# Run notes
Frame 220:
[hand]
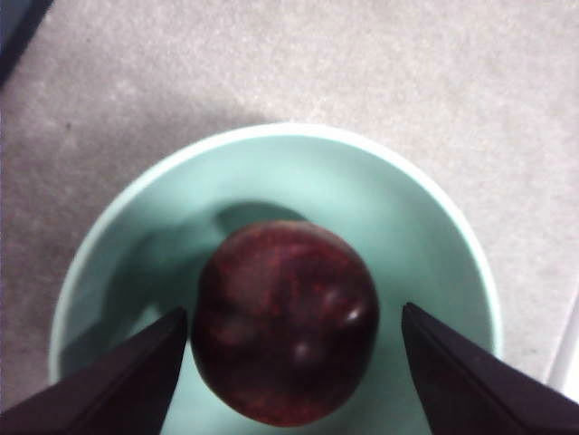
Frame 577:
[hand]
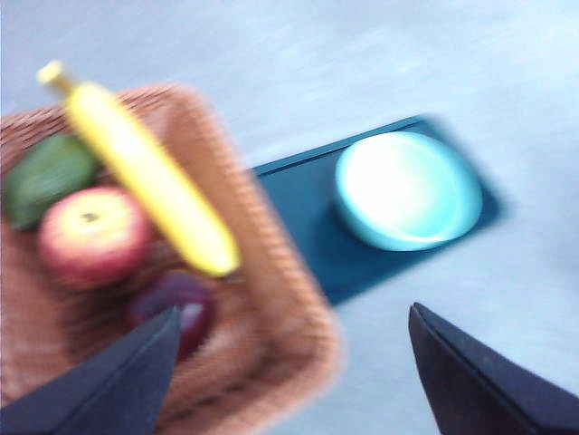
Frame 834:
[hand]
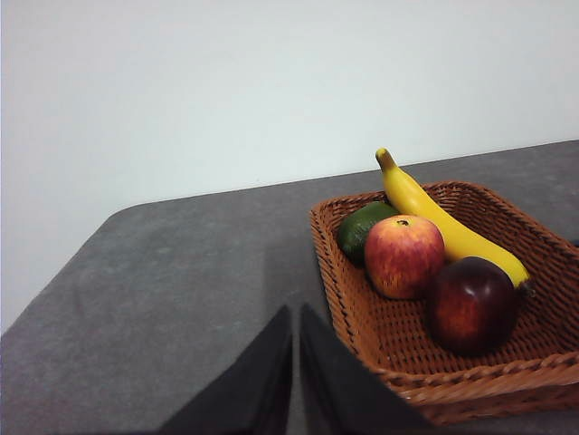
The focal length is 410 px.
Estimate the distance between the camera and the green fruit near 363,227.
Roughly 40.9 centimeters.
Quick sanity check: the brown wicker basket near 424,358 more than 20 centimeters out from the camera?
Yes.
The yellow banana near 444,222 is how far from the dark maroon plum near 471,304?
Roughly 13.6 centimeters.
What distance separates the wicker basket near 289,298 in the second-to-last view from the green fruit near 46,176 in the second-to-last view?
Roughly 20.2 centimeters.
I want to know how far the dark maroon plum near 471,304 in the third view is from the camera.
Roughly 27.6 centimeters.
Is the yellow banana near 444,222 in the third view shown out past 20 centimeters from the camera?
Yes.
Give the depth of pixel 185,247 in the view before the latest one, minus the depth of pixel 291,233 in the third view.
-23.7 centimeters.
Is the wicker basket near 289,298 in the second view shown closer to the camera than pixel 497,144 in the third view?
Yes.
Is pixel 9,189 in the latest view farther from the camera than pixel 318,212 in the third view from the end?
Yes.
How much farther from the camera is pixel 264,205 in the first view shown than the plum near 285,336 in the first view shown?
Roughly 4.9 centimeters.
